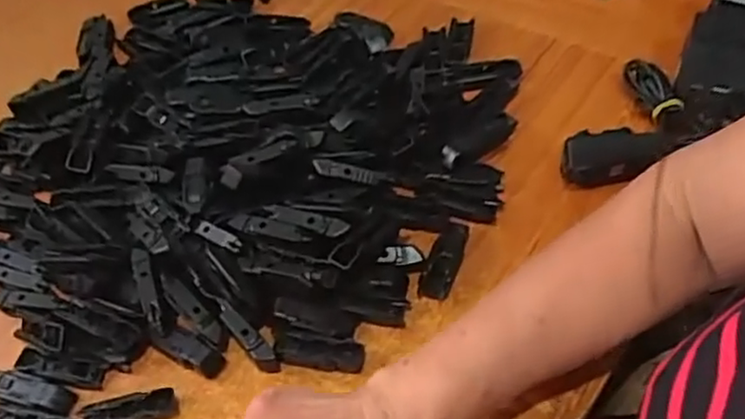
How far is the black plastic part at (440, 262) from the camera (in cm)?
49.6
